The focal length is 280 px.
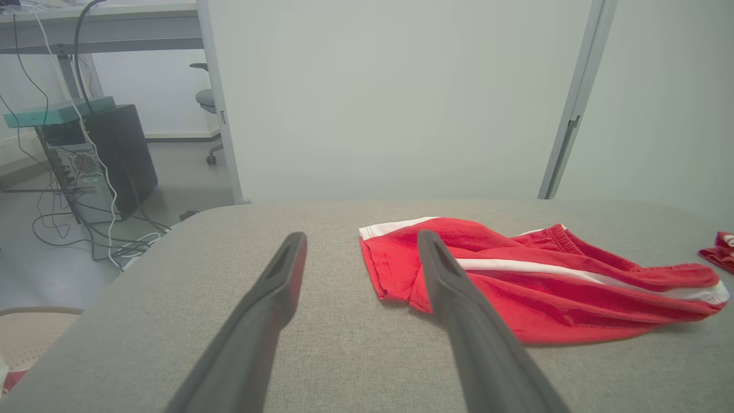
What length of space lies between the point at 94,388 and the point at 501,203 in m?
0.626

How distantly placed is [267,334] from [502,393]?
5.3cm

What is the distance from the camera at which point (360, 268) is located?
0.358m

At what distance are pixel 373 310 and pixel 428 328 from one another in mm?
59

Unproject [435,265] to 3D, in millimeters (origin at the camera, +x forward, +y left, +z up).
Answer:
(86, -21, -14)

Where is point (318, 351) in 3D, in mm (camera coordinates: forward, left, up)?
(261, 45, -122)

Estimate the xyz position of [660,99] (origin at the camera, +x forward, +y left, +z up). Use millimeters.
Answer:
(783, -867, 359)

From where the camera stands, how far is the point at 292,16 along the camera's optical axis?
2.205ft

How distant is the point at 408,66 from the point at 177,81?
266.8cm

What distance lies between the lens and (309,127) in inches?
31.46

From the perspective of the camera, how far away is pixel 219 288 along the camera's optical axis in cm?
33.3

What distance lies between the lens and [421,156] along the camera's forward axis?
2.789 ft

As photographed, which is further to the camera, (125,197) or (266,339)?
(125,197)

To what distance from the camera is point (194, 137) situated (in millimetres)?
2725

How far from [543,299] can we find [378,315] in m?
0.169

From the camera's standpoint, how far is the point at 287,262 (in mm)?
88

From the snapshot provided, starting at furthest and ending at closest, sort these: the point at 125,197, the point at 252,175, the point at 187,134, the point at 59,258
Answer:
the point at 187,134 → the point at 125,197 → the point at 59,258 → the point at 252,175

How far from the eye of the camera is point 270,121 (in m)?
0.787

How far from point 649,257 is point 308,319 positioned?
18.66 inches

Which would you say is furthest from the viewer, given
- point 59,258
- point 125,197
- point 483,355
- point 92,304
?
point 125,197

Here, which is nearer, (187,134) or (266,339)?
(266,339)

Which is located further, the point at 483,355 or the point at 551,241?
the point at 551,241

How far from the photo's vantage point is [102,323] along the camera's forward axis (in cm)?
29.4
